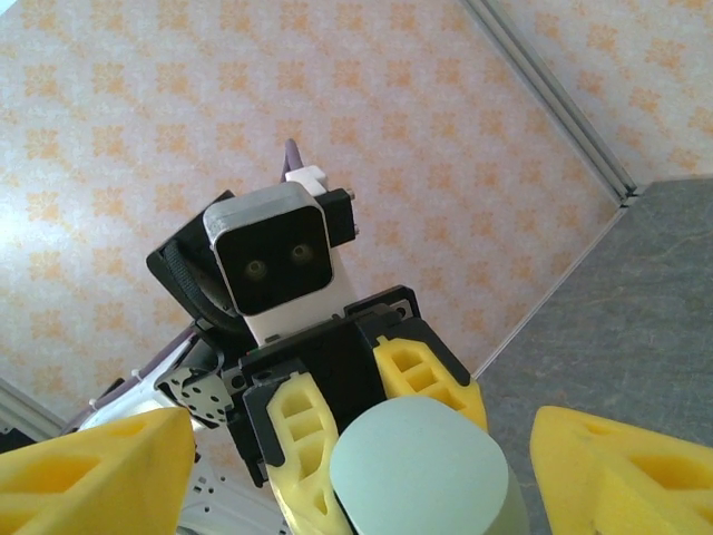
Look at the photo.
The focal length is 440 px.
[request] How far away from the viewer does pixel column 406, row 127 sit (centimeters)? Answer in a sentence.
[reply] Measured from the camera, pixel column 406, row 127 is 78.1 cm away.
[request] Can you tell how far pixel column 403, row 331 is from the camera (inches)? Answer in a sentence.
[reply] The estimated depth of pixel column 403, row 331 from the camera is 7.1 in.
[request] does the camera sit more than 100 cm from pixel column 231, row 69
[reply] Nope
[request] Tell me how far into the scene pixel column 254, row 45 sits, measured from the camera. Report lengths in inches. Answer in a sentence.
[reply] From where the picture was taken, pixel column 254, row 45 is about 28.0 in away.
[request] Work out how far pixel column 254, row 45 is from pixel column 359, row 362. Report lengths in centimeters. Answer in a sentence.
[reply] The segment joining pixel column 254, row 45 and pixel column 359, row 362 has a length of 67.8 cm.
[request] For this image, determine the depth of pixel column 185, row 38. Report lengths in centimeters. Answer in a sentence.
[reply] Pixel column 185, row 38 is at a depth of 68.8 cm.
